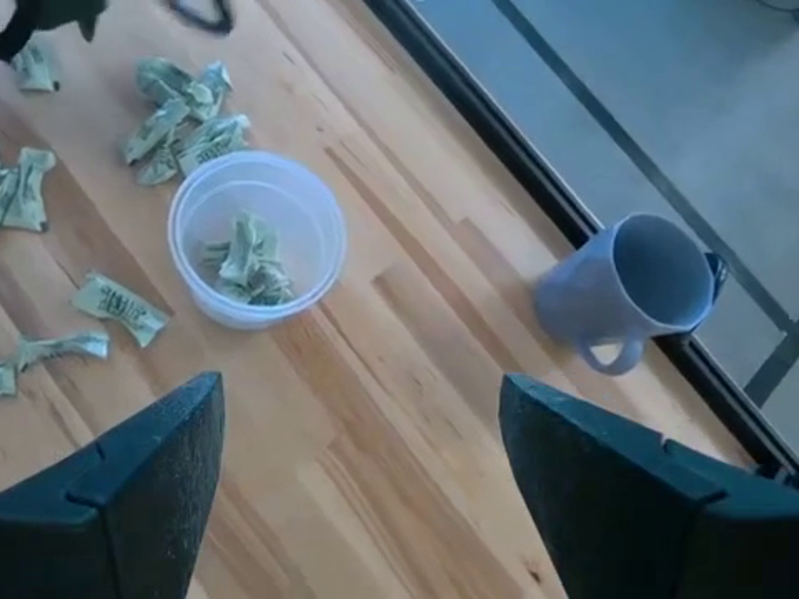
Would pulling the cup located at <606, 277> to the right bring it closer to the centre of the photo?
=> No.
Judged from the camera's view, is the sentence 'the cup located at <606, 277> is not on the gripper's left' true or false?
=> True.
